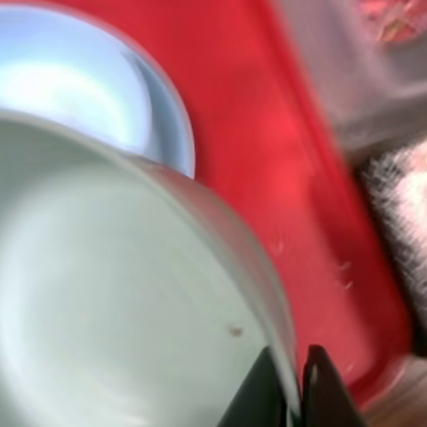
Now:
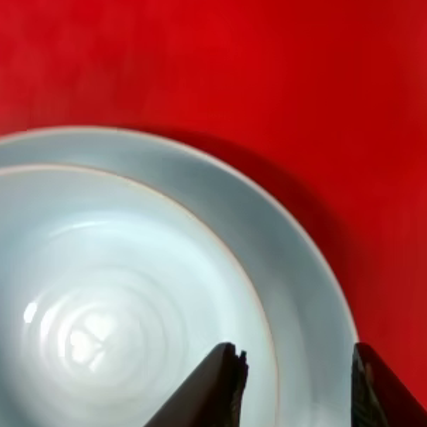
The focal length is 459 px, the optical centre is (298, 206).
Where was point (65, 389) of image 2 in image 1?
[25, 262]
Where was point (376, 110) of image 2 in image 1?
[227, 125]
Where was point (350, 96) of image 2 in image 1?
[212, 115]
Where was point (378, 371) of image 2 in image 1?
on the gripper
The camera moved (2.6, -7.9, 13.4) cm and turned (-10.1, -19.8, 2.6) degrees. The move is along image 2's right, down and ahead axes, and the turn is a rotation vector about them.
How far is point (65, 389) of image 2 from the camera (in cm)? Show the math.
Match in image 1: (25, 262)
Lens distortion: small
Without the rotation = (25, 262) rotated by (10.1, 19.8, -2.6) degrees = (211, 186)
Parallax in y = 186 − 389 = -203 px
Pixels from centre = 186 − 206 = -20 px
Depth = (focal length × move down − pixels from centre × move ahead) / parallax = (459 × (-7.9) − (-20) × 13.4) / (-203) = (-3626.1 − (-268)) / (-203) = -3358.1 / (-203) = 16.5 cm
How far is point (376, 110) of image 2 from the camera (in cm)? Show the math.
Match in image 1: (227, 125)
Lens distortion: small
Without the rotation = (227, 125) rotated by (10.1, 19.8, -2.6) degrees = (382, 36)
Parallax in y = 36 − 110 = -74 px
Pixels from centre = 36 − 206 = -170 px
Depth = (focal length × move down − pixels from centre × move ahead) / parallax = (459 × (-7.9) − (-170) × 13.4) / (-74) = (-3626.1 − (-2278)) / (-74) = -1348.1 / (-74) = 18.2 cm
